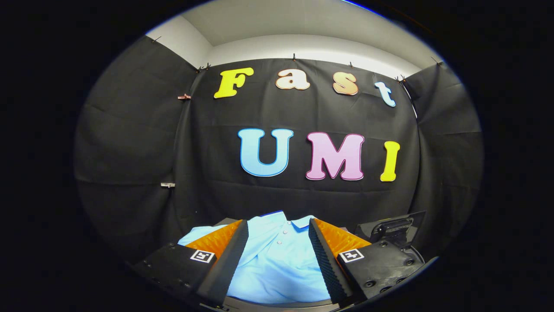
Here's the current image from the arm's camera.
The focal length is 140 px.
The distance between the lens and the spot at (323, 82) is 32.6 inches.
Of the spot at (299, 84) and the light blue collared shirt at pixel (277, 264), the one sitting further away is the spot at (299, 84).
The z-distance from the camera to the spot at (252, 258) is 8.2 inches.
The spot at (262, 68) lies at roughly 33.3 inches from the camera.
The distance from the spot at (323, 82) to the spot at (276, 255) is 43.2 inches.
